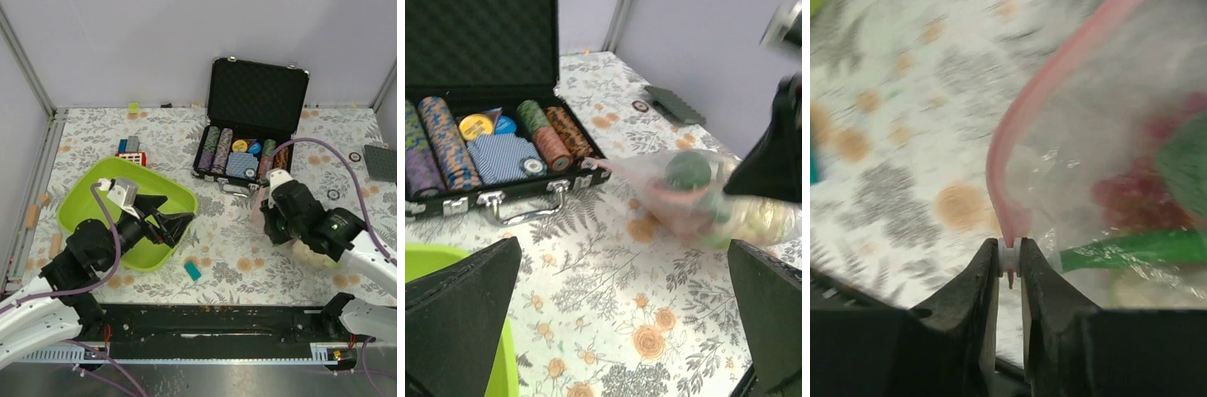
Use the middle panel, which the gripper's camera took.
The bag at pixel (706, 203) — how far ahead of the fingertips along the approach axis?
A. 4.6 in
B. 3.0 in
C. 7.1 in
C. 7.1 in
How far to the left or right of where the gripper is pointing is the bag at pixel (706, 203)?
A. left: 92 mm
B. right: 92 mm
B. right: 92 mm
